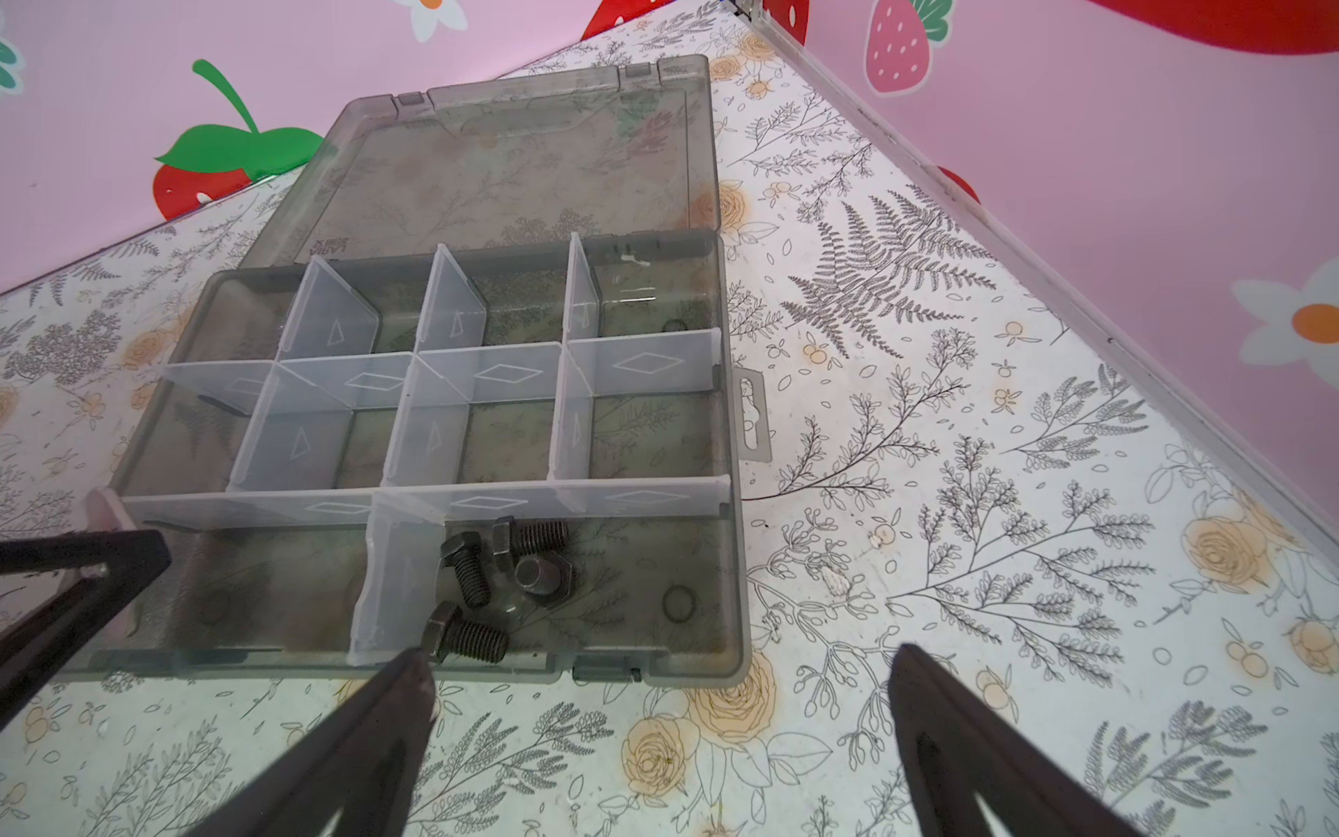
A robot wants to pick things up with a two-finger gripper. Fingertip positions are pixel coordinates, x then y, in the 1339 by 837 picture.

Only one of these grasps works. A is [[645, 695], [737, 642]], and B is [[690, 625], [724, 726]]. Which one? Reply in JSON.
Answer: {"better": "B", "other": "too_narrow"}

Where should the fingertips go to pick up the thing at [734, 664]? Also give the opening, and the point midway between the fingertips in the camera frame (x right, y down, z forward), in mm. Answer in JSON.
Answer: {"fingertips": [[667, 617], [719, 725]], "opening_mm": 42, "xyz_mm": [12, 98, 191]}

